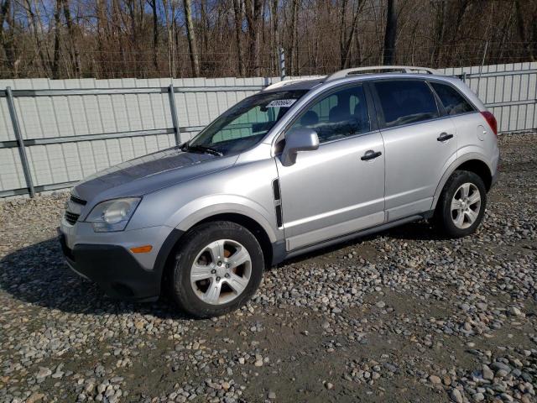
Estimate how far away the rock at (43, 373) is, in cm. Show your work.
Edge pixels: (36, 373), (51, 373)
Real size ≈ 9.8 cm
Apparent size = 51 - 36 = 15 px
Focal length ≈ 390 px
Depth = focal length * real size / apparent size = 390 * 9.8 / 15 = 254.8 cm
